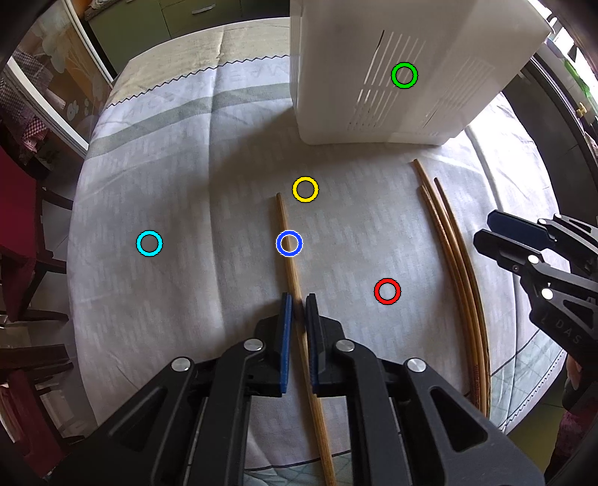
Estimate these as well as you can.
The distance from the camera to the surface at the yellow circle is 14.4 centimetres.
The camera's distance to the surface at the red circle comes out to 13.3 centimetres.
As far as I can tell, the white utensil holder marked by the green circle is 8.5 centimetres from the camera.
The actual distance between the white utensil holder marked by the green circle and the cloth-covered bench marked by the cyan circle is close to 18.3 centimetres.
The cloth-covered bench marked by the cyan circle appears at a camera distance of 13.2 centimetres.
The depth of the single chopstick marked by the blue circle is 13.5 centimetres.
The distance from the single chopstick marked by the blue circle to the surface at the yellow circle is 3.7 centimetres.
